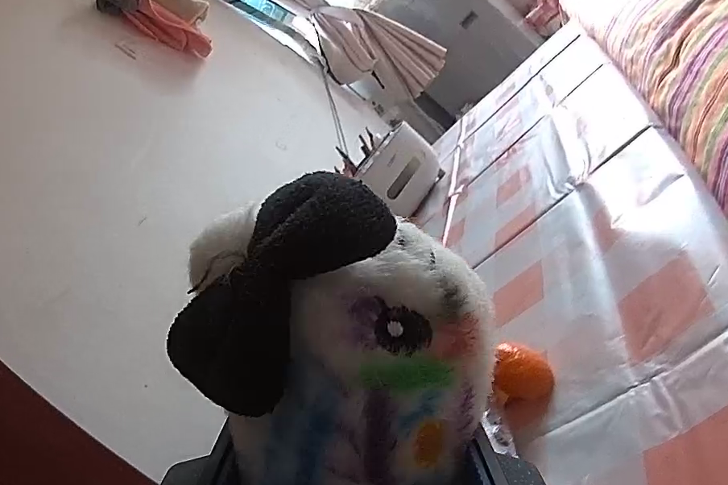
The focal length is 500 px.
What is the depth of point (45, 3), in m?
1.054
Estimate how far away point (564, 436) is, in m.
0.243
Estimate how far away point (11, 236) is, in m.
0.752
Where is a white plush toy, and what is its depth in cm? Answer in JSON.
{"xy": [339, 336], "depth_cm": 9.2}
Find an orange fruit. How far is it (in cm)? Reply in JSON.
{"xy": [523, 373], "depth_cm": 27.8}
